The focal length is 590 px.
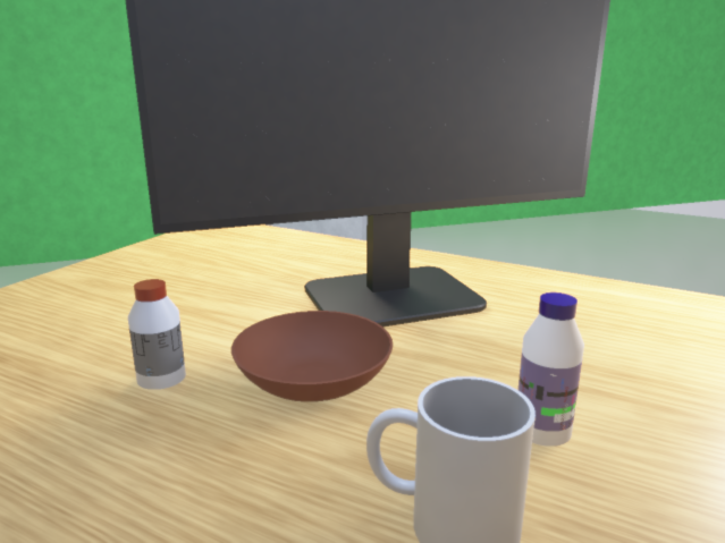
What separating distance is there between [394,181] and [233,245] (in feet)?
1.326

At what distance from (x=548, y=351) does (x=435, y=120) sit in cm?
38.0

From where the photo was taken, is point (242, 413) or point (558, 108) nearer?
point (242, 413)

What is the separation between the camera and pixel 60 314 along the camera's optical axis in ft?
2.530

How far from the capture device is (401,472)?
479 mm

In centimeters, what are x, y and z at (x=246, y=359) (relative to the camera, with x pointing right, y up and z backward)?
(-11.8, -9.0, -60.4)

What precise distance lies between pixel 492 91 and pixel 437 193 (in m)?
0.149

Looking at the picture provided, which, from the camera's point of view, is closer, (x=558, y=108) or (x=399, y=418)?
(x=399, y=418)

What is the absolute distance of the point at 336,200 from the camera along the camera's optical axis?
0.746 metres

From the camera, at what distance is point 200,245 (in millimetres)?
1056

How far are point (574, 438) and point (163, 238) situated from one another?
0.823 m

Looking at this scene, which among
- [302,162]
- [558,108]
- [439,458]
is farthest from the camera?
[558,108]

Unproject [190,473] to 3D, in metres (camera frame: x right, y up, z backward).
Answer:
(-0.139, -0.162, -0.477)

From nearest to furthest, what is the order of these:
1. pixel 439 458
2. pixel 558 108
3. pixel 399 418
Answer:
pixel 439 458 < pixel 399 418 < pixel 558 108

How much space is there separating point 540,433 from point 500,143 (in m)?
0.427

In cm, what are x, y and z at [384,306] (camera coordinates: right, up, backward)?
(2.8, -4.6, -77.2)

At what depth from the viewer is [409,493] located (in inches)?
16.65

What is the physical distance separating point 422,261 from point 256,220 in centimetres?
34.4

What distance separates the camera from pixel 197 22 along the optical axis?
2.065 feet

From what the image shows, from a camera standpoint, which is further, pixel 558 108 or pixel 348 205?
pixel 558 108

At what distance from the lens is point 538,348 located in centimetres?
48.9

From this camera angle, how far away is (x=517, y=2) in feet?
2.437

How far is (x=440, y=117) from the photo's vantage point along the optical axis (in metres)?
0.757
